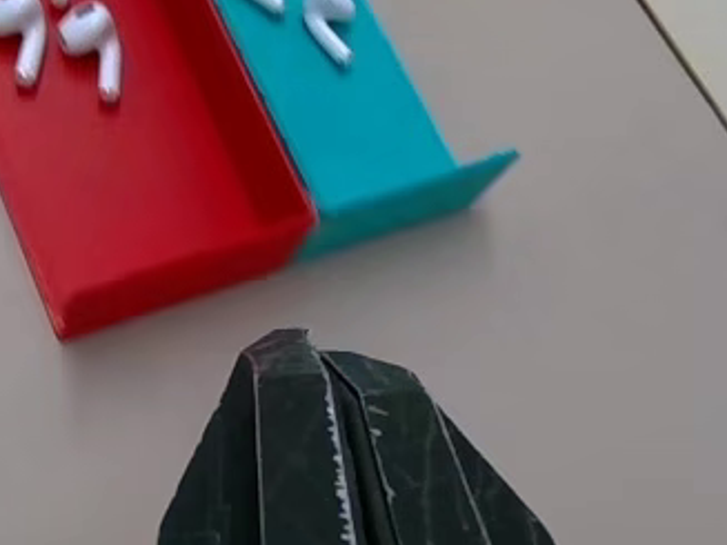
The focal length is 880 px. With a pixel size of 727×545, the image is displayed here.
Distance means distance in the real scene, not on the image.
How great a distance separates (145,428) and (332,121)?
119 millimetres

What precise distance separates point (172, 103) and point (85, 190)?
0.041 meters

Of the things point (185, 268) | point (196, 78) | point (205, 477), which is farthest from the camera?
point (196, 78)

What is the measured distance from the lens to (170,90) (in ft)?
0.880

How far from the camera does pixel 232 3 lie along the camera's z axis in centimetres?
29.4

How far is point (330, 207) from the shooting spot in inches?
9.44

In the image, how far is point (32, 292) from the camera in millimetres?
227

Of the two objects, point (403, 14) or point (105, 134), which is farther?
point (403, 14)

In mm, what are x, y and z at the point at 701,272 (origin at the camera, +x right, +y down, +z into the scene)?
(116, 0, 319)

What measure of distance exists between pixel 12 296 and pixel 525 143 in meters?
0.181

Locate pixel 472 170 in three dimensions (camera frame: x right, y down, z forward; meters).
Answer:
(0.031, -0.030, 0.266)

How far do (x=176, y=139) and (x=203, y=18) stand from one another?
0.036m

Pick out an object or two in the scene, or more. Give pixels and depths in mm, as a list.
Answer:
- earbuds [87,30]: 257 mm

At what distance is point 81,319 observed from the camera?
0.712ft

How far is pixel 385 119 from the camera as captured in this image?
0.294 meters

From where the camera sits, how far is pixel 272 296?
25.2cm

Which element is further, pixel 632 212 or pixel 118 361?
pixel 632 212

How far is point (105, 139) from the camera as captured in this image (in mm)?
253
